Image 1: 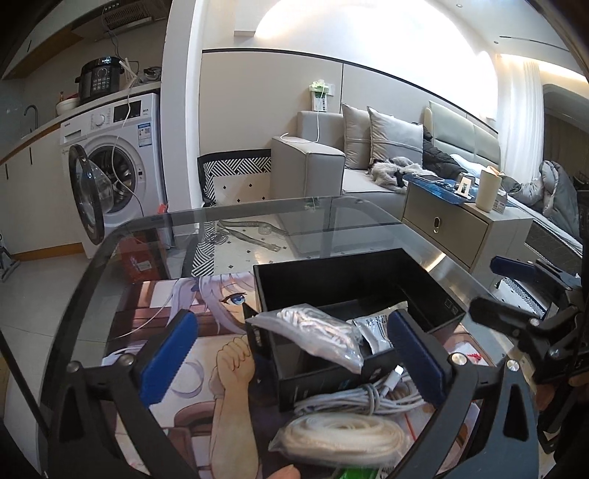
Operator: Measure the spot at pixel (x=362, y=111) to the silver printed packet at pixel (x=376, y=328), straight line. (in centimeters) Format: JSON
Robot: {"value_cm": 150.2}
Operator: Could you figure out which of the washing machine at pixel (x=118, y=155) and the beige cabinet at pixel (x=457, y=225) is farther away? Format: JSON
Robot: {"value": "washing machine"}
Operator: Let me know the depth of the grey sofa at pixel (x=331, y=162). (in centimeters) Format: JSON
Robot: {"value_cm": 90.2}
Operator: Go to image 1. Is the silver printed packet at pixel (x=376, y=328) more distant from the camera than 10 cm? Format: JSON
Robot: {"value": true}
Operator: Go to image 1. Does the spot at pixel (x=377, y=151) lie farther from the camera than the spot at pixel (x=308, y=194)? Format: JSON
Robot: {"value": true}
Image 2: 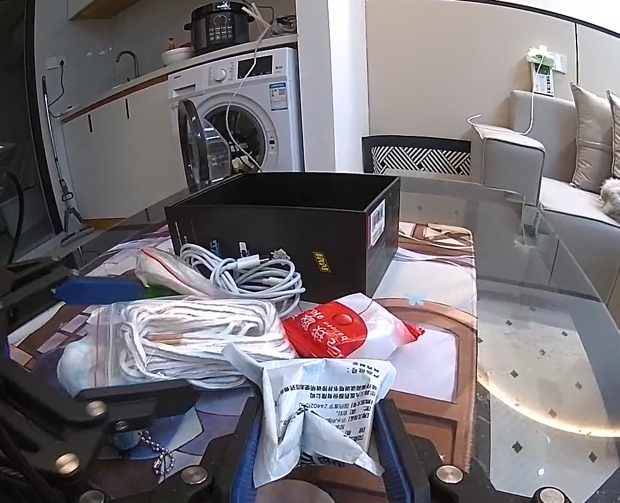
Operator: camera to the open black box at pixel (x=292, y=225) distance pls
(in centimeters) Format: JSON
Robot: {"value_cm": 24.3}
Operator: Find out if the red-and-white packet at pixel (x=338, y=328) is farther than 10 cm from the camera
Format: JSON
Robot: {"value": true}
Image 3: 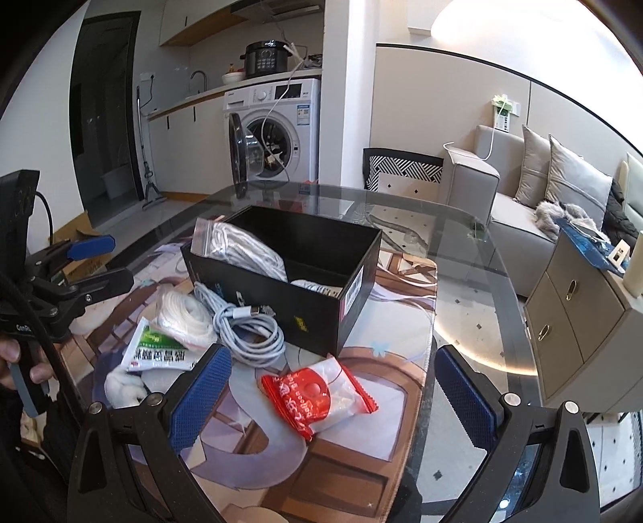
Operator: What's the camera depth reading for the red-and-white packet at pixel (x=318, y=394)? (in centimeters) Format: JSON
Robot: {"value_cm": 16.2}
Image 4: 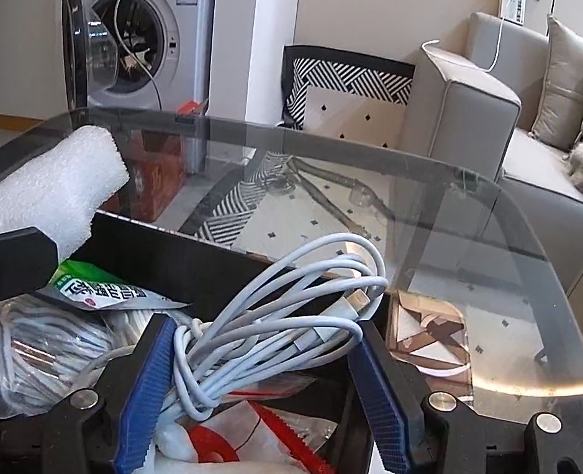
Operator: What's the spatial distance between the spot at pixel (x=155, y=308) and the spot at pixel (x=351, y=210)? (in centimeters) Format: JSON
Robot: {"value_cm": 26.6}
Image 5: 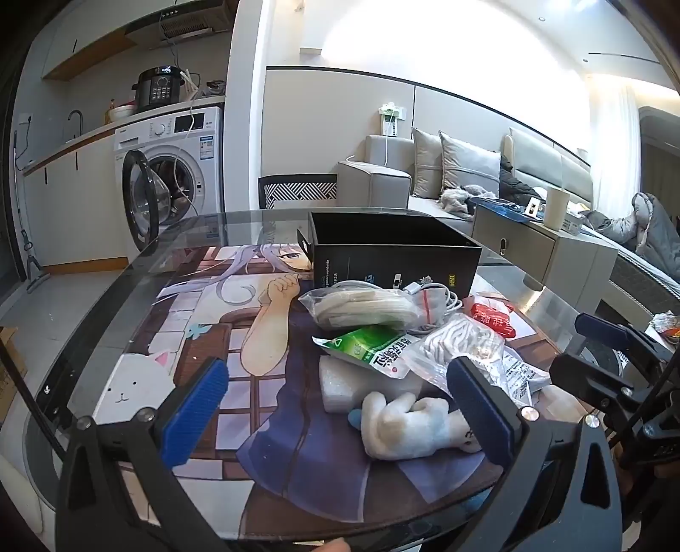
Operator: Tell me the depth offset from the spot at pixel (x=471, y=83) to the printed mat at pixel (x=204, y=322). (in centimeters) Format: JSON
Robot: {"value_cm": -123.2}
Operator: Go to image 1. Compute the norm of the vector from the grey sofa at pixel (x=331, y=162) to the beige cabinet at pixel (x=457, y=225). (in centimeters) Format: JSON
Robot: {"value_cm": 56.1}
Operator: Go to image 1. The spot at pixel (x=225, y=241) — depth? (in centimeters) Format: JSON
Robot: {"value_cm": 41.8}
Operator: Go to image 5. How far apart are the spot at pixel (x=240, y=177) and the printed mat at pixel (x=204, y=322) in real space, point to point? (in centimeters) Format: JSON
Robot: {"value_cm": 108.4}
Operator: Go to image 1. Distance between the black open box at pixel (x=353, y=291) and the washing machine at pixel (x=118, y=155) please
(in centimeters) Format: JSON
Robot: {"value_cm": 116.1}
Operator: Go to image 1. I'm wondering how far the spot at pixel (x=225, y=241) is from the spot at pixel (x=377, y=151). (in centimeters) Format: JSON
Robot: {"value_cm": 123.7}
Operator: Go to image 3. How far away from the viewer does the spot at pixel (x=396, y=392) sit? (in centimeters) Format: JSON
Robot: {"value_cm": 18.4}
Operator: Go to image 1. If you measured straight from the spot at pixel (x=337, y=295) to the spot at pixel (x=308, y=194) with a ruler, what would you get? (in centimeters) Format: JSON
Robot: {"value_cm": 76.5}
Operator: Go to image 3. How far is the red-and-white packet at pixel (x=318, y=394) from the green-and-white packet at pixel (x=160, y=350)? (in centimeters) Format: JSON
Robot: {"value_cm": 14.1}
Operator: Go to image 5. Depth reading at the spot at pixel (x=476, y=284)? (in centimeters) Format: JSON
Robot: {"value_cm": 33.2}
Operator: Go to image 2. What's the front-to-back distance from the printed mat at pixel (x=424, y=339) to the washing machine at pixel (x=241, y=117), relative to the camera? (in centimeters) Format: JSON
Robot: {"value_cm": 113.9}
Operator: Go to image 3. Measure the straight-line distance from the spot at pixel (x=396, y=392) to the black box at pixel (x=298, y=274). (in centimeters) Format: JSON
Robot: {"value_cm": 18.1}
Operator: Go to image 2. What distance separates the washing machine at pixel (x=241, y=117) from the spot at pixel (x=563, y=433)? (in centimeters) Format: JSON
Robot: {"value_cm": 144.3}
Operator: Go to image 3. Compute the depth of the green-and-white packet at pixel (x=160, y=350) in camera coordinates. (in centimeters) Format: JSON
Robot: {"value_cm": 16.9}
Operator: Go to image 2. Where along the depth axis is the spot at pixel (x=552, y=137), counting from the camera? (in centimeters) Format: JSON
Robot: {"value_cm": 123.6}
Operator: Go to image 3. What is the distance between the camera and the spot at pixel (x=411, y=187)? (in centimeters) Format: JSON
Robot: {"value_cm": 155.6}
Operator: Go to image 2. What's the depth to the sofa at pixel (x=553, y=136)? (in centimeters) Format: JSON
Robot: {"value_cm": 123.6}
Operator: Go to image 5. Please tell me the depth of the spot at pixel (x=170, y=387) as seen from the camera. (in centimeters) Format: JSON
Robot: {"value_cm": 15.8}
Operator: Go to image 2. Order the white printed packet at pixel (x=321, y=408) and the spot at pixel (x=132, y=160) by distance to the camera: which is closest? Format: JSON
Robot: {"value": "white printed packet at pixel (x=321, y=408)"}
